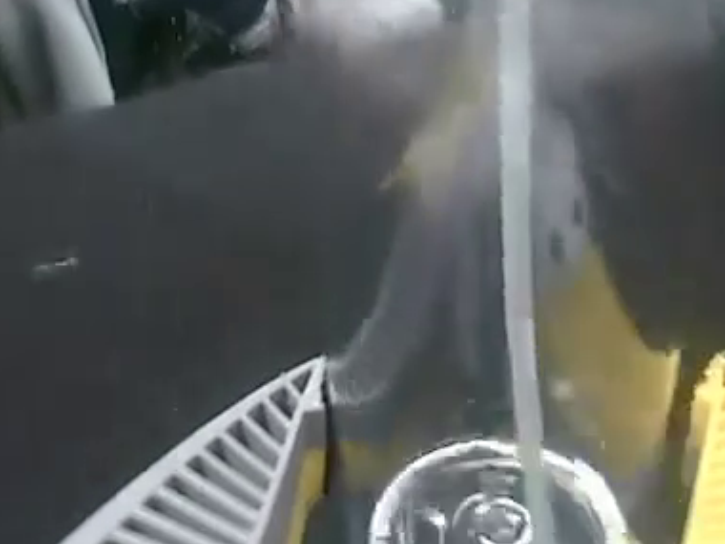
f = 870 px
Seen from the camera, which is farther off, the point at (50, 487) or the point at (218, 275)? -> The point at (218, 275).
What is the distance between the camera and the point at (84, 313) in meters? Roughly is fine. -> 0.23 m.
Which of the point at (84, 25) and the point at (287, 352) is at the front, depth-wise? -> The point at (287, 352).
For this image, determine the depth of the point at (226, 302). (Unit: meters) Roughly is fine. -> 0.22 m.
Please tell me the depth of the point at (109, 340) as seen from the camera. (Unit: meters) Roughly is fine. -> 0.21 m.
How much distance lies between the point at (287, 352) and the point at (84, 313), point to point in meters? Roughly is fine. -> 0.06 m.
